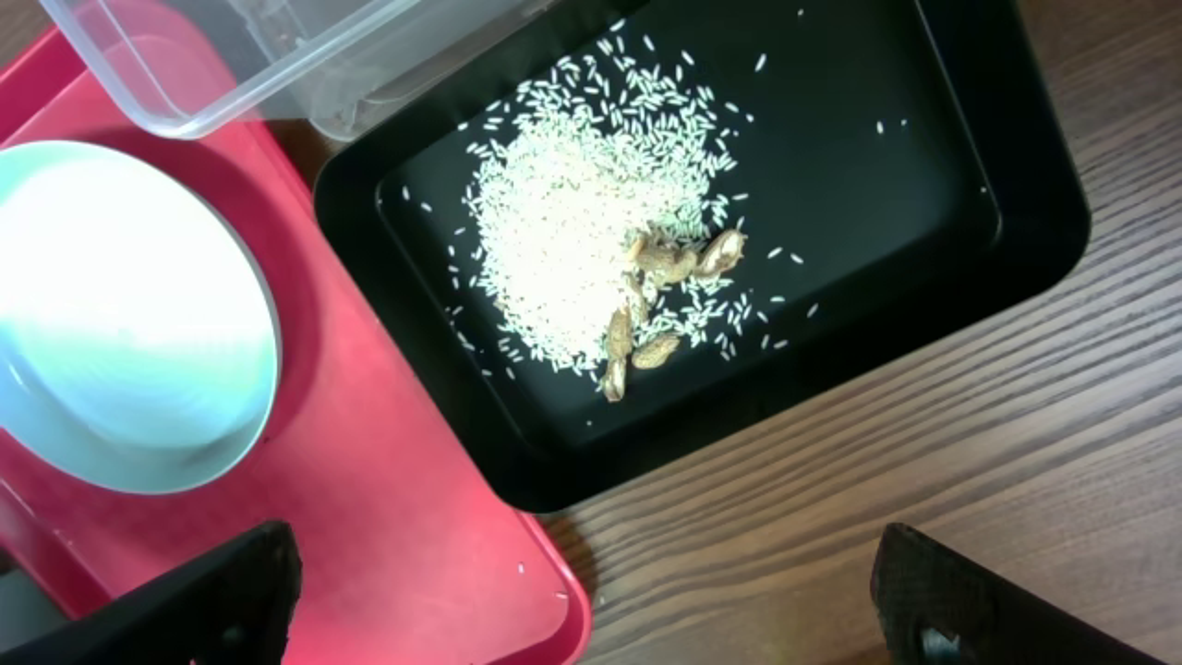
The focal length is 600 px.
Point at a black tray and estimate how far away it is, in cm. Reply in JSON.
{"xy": [929, 213], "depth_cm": 26.4}
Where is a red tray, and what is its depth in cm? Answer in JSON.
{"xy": [440, 584], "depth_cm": 35.3}
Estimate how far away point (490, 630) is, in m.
0.360
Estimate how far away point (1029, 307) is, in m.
0.273
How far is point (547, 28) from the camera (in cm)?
23.8
